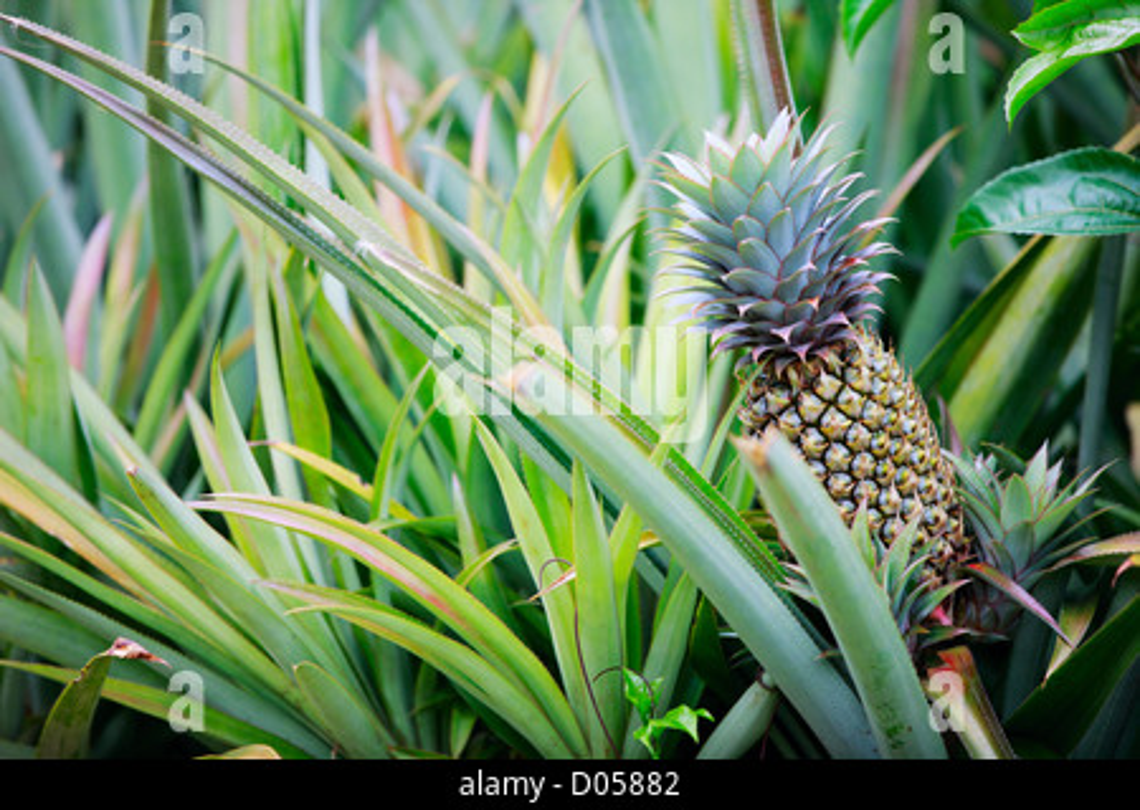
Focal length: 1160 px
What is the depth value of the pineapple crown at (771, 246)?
708 millimetres.
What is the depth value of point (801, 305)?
694 millimetres.
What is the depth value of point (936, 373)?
927 millimetres.
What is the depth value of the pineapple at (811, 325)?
703 millimetres.
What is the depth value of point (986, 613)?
765 millimetres.
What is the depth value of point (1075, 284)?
885 millimetres.
